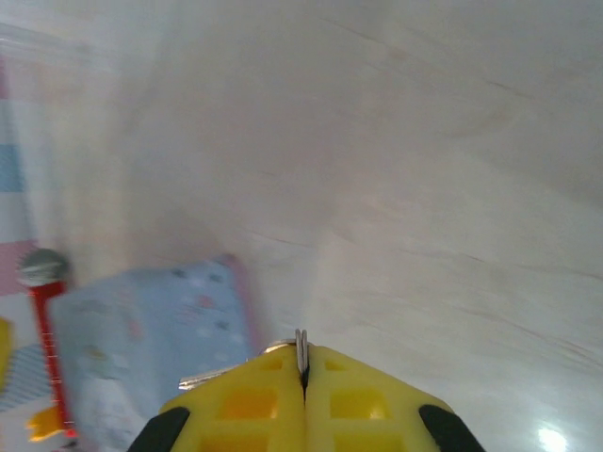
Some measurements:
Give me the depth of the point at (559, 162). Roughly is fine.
13 cm.
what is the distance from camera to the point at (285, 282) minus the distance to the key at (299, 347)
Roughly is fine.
14 cm.
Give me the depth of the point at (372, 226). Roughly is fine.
18 cm.
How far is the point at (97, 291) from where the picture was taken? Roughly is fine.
23 cm.
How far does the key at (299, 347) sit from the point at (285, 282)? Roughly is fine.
14 cm.
